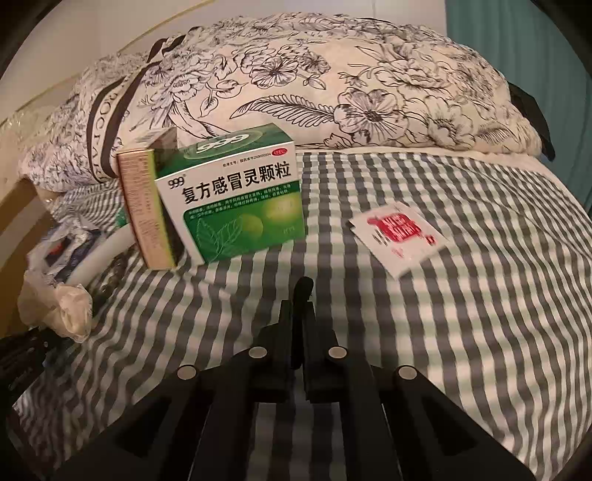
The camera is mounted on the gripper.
Would you say the spot at (192, 244) or the spot at (292, 69) is farther from the camera?
a. the spot at (292, 69) b. the spot at (192, 244)
a

Estimate depth: the spot at (289, 334).
a. 90 millimeters b. 154 millimeters
a

Tell me if the spot at (221, 244) is nearer to the camera than 200 millimeters.
a. No b. Yes
b

